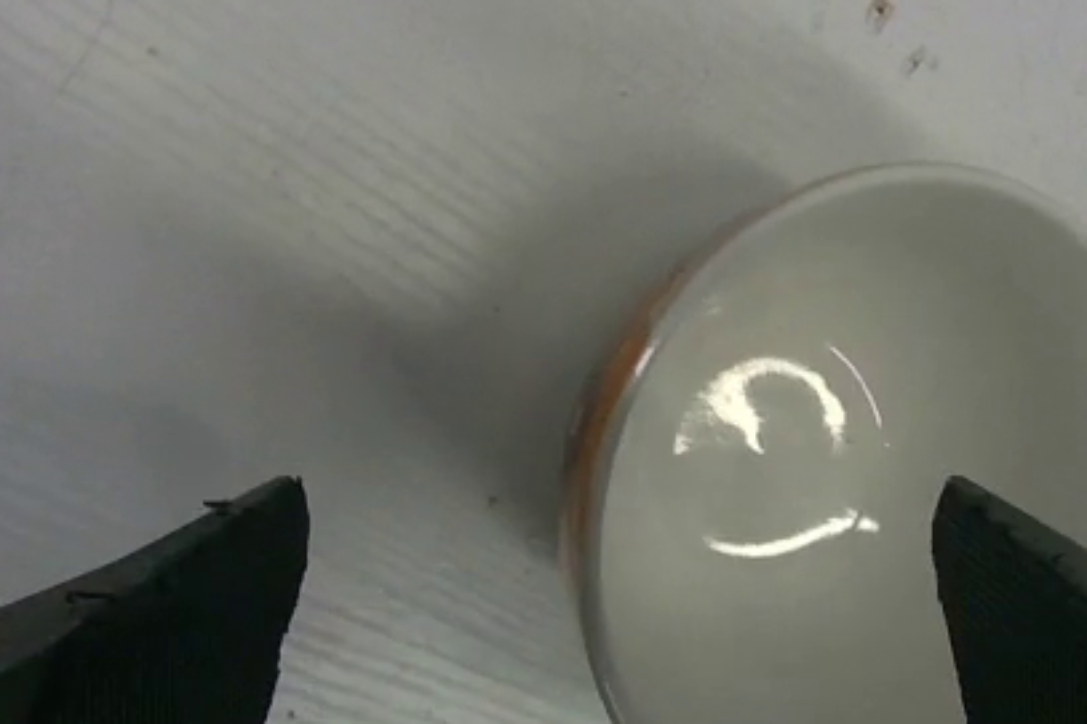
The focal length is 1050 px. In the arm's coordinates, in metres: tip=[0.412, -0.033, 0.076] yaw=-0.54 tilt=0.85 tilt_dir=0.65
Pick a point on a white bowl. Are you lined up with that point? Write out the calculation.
White bowl: at (906, 327)
Spot straight below the gripper: (496, 490)
Error right in the picture ≈ 0.089 m
Error up in the picture ≈ 0.032 m
Picture right, in the arm's axes = (cos(yaw), sin(yaw)) = (cos(-0.54), sin(-0.54)) = (0.858, -0.514)
Picture up, in the arm's axes = (-sin(yaw), cos(yaw)) = (0.514, 0.858)
Move = error right × picture right + error up × picture up = 0.089 × (0.858, -0.514) + 0.032 × (0.514, 0.858) = (0.093, -0.018) m
Goal = tip + move = (0.412, -0.033) + (0.093, -0.018) = (0.505, -0.051) m
Distance to move = √(0.093² + (-0.018)²) = 0.095 m
Lined up (within 0.02 m)? 0.095 ≥ 0.02, so no
